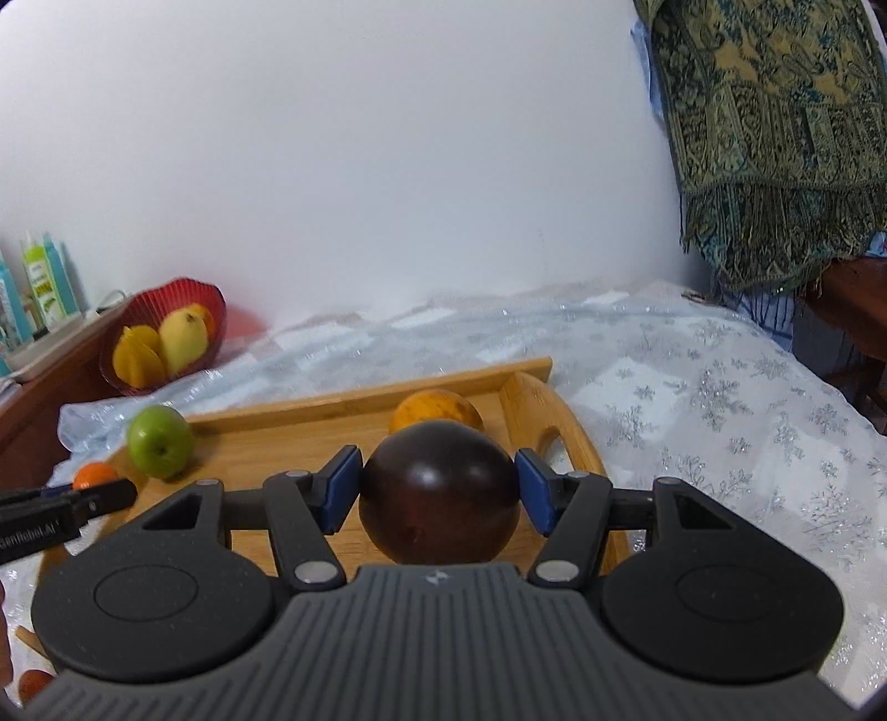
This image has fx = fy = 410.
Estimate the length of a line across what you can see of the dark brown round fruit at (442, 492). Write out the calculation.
Physical size ≈ 4.9 cm
Opposite edges: (360, 492), (519, 492)
Size in the image = 519 - 360 = 159 px
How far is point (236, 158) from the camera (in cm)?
53.0
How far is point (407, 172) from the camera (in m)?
0.55
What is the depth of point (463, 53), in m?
0.46
